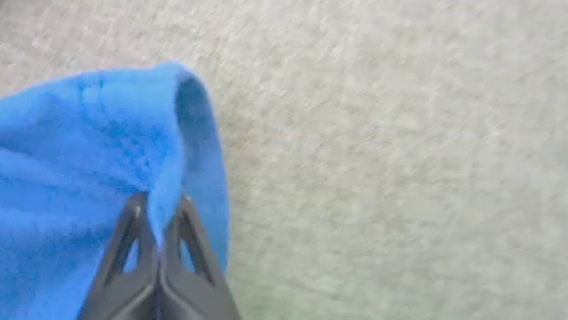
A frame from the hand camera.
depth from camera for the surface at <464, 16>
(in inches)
6.7
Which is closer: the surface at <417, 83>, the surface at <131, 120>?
surface at <131, 120>
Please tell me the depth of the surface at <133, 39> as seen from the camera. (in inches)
5.1
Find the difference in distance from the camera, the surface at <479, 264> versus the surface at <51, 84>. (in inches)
1.6
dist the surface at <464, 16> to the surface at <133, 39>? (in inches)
4.1
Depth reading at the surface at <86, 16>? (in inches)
5.1
